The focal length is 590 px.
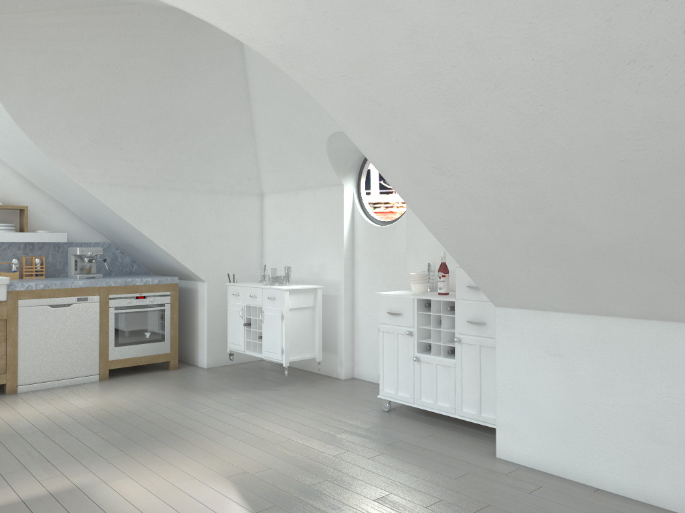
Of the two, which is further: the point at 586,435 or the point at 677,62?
the point at 586,435

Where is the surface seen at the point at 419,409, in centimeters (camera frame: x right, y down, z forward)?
(61, 134, 464)

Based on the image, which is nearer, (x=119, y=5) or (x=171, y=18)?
(x=119, y=5)

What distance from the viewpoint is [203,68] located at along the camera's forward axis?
491cm

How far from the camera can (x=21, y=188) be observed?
6.09 m

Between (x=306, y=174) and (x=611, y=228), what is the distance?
12.4 ft

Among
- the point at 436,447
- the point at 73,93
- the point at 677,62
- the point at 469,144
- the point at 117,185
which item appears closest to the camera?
the point at 677,62

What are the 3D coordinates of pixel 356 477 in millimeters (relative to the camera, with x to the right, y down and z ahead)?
(76, 1318, 3271)

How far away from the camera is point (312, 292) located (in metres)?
5.57

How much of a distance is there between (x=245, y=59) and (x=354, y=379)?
309cm

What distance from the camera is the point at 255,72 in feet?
16.7

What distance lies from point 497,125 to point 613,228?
2.28ft

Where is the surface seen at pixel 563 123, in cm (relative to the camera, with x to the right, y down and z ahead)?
(79, -41, 212)

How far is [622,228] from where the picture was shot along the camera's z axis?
245 centimetres

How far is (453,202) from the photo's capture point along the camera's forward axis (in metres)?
2.85

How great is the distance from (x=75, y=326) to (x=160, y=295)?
2.87 ft

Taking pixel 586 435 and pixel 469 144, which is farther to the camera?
pixel 586 435

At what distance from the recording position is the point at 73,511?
285cm

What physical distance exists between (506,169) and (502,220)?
1.28ft

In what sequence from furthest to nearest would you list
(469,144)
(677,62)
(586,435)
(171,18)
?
(171,18)
(586,435)
(469,144)
(677,62)

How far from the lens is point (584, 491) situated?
10.1 feet

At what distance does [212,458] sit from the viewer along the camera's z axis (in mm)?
3567

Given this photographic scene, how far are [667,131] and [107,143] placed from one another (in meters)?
4.66
